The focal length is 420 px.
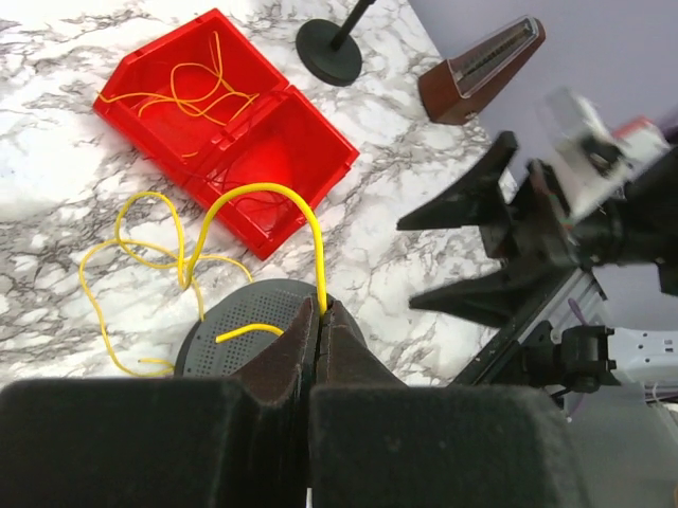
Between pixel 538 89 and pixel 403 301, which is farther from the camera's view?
pixel 538 89

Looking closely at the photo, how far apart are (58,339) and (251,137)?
292 millimetres

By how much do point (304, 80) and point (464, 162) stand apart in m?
0.326

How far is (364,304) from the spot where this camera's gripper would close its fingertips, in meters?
0.416

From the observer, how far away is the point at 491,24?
770 mm

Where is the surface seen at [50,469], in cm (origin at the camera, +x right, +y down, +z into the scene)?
(-2.1, 1.5, 3.0)

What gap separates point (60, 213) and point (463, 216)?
394 mm

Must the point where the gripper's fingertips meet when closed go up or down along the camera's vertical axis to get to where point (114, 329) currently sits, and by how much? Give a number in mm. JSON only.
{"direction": "down", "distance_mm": 51}

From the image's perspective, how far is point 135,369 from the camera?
1.325 feet

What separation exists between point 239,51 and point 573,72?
0.570 metres

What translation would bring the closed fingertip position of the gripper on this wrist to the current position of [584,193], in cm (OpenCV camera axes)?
(17.1, -6.3, 13.0)

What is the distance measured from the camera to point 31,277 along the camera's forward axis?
383 millimetres

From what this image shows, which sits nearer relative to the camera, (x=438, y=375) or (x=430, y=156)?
(x=438, y=375)

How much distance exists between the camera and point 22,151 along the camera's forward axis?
409 millimetres

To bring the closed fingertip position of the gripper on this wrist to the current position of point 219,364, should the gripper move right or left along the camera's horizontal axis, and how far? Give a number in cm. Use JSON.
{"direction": "left", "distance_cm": 10.6}

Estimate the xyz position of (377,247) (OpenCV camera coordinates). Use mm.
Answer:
(52, -17, 600)

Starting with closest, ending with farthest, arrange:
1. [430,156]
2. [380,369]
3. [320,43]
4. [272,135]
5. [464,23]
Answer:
[380,369], [272,135], [320,43], [430,156], [464,23]

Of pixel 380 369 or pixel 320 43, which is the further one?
pixel 320 43

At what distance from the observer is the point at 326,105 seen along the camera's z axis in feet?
2.070

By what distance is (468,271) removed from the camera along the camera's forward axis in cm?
68.1

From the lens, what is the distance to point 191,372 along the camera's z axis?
367 mm

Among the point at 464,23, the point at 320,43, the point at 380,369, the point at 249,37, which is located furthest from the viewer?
the point at 464,23

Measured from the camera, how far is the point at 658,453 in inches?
31.12

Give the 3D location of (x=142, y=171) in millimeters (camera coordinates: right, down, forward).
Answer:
(-224, -98, 463)

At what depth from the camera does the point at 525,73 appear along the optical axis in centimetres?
76.5

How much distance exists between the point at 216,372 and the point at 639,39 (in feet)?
2.516

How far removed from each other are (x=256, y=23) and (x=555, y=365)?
0.681 meters
